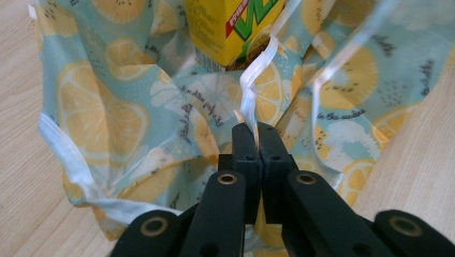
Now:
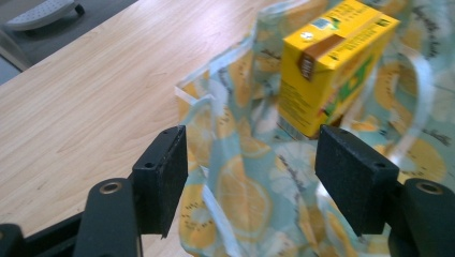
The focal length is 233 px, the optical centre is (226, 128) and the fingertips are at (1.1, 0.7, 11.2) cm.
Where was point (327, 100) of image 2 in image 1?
[235, 12]
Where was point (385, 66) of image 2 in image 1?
out of view
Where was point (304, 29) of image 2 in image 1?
out of view
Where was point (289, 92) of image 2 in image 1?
[193, 8]
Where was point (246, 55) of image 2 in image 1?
out of view
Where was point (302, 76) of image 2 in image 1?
out of view
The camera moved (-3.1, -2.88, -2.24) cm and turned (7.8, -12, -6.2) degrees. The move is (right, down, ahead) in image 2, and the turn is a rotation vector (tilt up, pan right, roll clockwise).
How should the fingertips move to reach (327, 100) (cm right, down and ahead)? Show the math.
Match in image 1: (235, 12)
Lens distortion: small
With the camera's turn undone = (235, 12) rotated by (-7.8, 12, 6.2) degrees = (294, 50)
Parallax in y = 50 - 100 = -50 px
Pixels from centre = 50 - 128 = -78 px
Depth = (focal length * move down - pixels from centre * move ahead) / parallax = (233 * (-2.88) - (-78) * (-2.24)) / (-50) = (-671.04 - 174.72) / (-50) = -845.76 / (-50) = 16.9 cm
Right of the camera = (x - centre x) * depth / focal length = (327 - 226) * 16.9 / 233 = 7.3 cm
Down from the camera = (y - centre y) * depth / focal length = (100 - 128) * 16.9 / 233 = -2.0 cm
From the fingertips = (right, down, depth) - fingertips = (7.3, -2.0, 16.9) - (1.1, 0.7, 11.2) = (6.2, -2.7, 5.7) cm
If I closed now, would that point be between the fingertips? no
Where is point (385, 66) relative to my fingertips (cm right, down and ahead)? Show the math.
Match in image 1: out of view, so can't triangulate
Depth: about 21.4 cm
Right of the camera: about 14.8 cm
Down from the camera: about -5.7 cm
From the fingertips = (right, down, depth) - fingertips = (14.8, -5.7, 21.4) - (1.1, 0.7, 11.2) = (13.7, -6.4, 10.2) cm
If I closed now, would that point be between the fingertips? no
